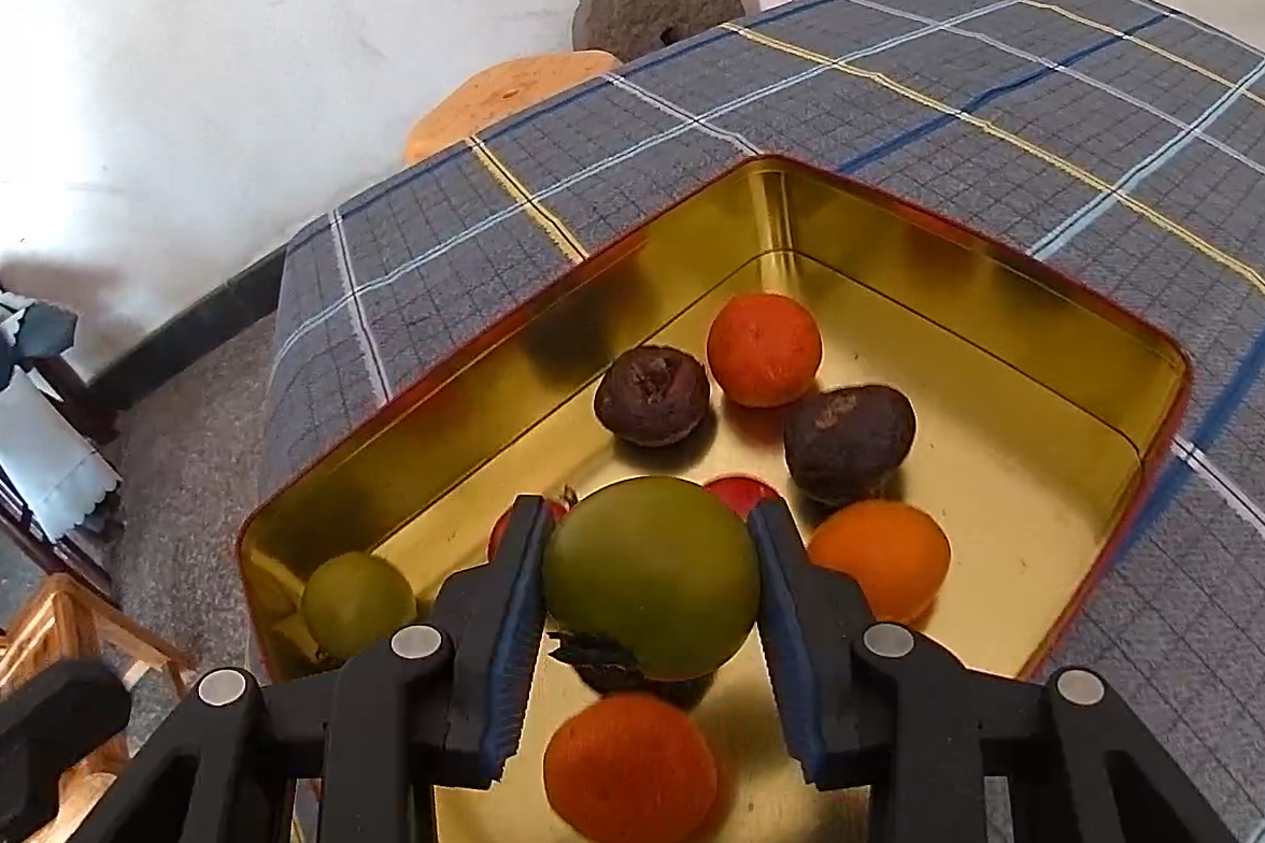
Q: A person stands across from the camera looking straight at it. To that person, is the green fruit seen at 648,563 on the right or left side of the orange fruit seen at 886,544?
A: Right.
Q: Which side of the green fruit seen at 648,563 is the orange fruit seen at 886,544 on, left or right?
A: Right.
